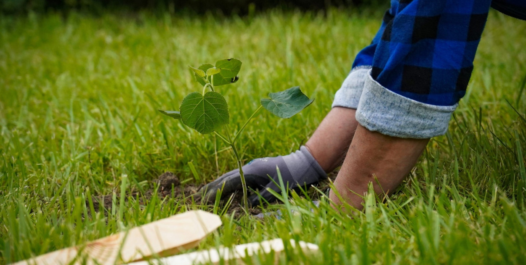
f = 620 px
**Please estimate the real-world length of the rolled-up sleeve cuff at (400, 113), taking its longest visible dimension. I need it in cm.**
12.1

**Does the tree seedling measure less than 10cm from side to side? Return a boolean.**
False

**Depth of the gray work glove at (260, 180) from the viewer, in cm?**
105.6

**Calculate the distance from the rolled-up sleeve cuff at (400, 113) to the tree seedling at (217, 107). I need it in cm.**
24.6

